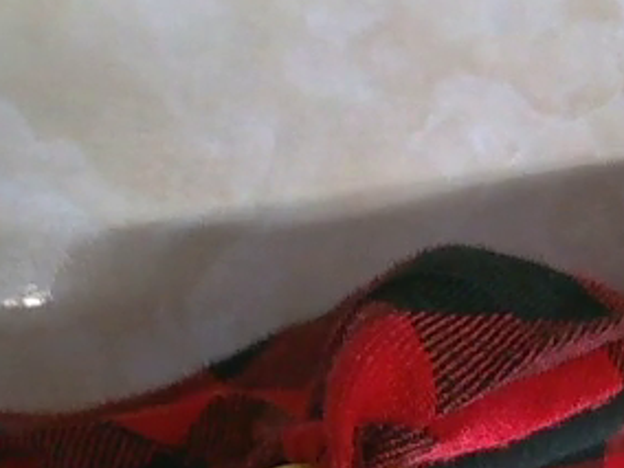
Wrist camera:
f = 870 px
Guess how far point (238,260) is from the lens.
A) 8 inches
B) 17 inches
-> A
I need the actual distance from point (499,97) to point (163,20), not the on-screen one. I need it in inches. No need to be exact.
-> 4 inches.
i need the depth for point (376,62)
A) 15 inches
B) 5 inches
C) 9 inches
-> C
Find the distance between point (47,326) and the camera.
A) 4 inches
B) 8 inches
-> B
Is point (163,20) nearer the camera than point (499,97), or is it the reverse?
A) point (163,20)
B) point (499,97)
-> A
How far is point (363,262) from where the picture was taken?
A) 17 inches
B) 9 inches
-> B
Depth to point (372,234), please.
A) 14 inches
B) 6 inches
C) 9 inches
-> C
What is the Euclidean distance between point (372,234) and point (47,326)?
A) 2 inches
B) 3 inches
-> B
